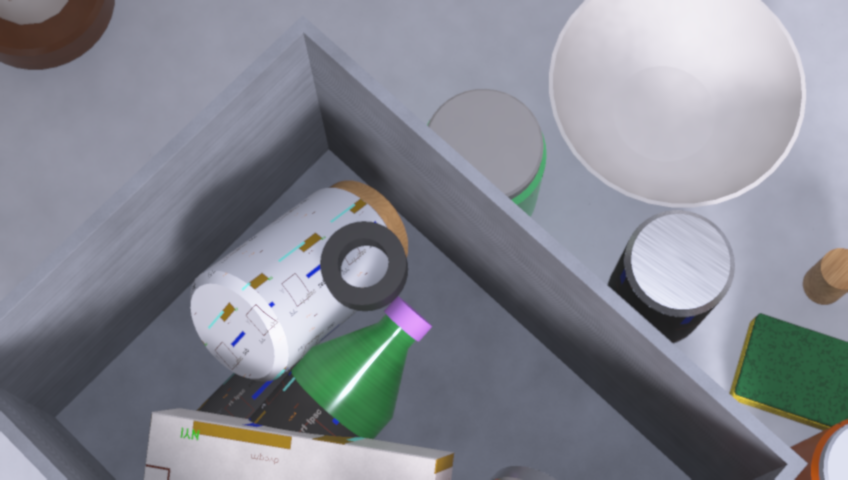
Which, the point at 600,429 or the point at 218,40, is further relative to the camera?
the point at 218,40

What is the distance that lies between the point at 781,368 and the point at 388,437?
287mm

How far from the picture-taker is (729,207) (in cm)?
103.2

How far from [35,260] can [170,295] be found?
11.4 cm

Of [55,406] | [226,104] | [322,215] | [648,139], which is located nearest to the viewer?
[226,104]

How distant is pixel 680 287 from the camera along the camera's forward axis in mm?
902

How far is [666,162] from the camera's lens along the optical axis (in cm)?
103.7

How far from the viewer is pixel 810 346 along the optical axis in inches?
38.41

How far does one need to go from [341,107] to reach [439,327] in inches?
7.60

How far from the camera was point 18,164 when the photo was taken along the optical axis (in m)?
1.045

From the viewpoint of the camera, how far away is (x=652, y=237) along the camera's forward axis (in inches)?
35.89

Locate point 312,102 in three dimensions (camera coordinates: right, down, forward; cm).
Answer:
(-7.7, -9.5, 93.9)

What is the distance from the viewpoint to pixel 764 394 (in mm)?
966

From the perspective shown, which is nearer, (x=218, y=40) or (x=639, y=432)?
(x=639, y=432)

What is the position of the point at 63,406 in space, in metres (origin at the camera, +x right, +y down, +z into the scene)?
(-0.262, 0.121, 0.986)

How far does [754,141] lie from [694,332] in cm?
15.2

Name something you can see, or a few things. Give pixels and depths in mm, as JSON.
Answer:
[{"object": "jar", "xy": [286, 284], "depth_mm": 851}]

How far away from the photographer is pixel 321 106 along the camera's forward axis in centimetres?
95.1
